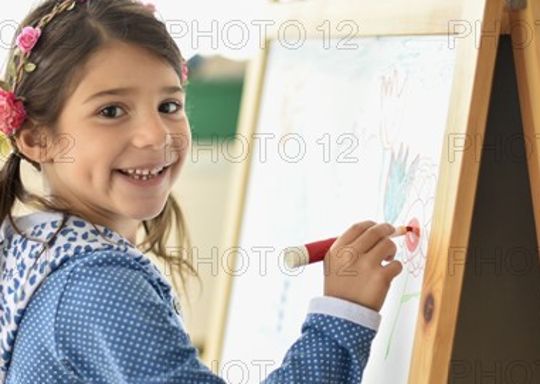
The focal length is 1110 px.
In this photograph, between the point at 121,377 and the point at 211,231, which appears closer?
the point at 121,377

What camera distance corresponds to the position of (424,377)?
1.12 m

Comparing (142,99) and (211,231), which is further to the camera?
(211,231)

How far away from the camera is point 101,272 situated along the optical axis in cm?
102

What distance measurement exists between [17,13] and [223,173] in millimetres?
597

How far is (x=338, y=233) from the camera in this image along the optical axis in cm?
143

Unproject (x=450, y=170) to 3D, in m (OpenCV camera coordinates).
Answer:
(0.18, -0.02, 1.13)

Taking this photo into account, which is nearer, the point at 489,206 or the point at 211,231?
the point at 489,206

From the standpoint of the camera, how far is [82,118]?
3.68ft

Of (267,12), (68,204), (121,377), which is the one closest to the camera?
(121,377)

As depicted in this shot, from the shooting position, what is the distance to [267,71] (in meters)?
1.87

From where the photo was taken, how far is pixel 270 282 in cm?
164

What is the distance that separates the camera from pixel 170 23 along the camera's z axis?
2.65m

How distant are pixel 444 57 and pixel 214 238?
1486mm

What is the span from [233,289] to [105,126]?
0.76 m

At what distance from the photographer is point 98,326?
989 millimetres

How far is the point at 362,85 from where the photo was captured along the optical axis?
4.70ft

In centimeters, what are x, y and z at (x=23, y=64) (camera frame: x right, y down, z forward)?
(-26, -13, 117)

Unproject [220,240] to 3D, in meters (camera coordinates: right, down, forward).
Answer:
(-0.12, 0.11, 2.62)

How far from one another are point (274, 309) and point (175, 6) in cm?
128

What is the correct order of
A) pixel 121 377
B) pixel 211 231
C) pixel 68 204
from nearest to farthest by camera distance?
pixel 121 377 < pixel 68 204 < pixel 211 231

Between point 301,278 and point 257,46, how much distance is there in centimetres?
59

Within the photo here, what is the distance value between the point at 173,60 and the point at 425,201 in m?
0.31
